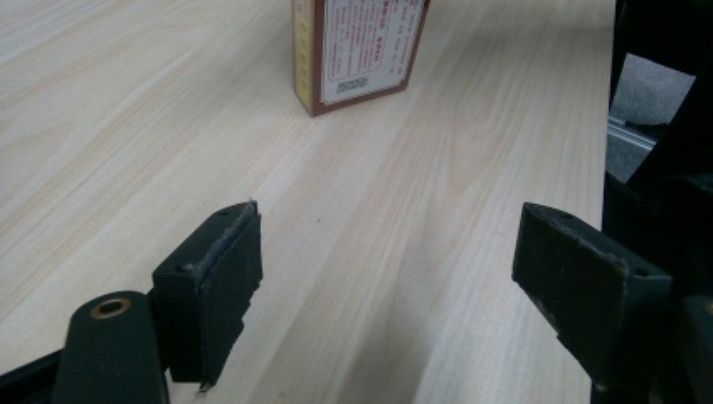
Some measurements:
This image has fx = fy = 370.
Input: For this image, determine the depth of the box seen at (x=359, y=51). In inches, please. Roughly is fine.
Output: 6 in
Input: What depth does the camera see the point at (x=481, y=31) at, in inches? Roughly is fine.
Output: 10 in
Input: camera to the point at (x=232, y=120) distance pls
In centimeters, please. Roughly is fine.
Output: 17 cm
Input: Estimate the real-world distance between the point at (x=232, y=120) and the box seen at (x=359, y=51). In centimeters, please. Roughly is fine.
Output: 7 cm
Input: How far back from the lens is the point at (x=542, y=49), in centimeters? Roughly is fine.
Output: 24 cm
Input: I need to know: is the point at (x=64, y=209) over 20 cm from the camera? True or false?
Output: false
